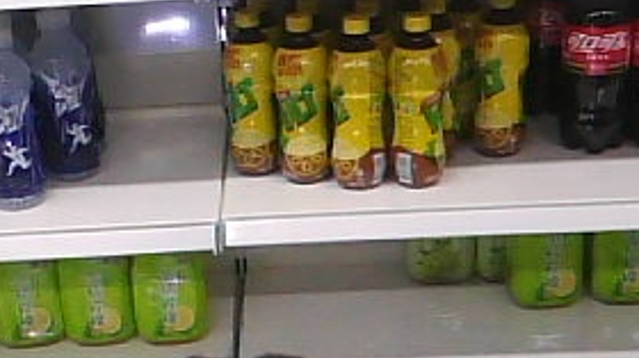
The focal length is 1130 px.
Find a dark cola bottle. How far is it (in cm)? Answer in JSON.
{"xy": [599, 21], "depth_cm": 131.0}
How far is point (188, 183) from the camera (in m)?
1.385
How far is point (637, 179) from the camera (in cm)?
129.7
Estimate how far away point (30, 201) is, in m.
1.355
